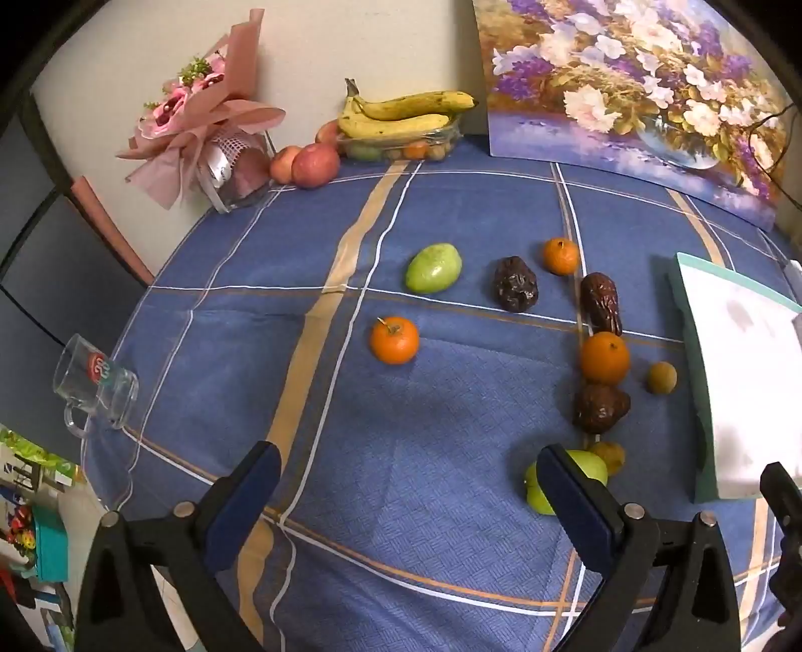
Horizontally, relative to the orange near (602, 356), is the green mango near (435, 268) left or right in the picture?
Answer: left
Is the green mango under 1 in wide? Write 1 for yes and 0 for no.
Answer: 0
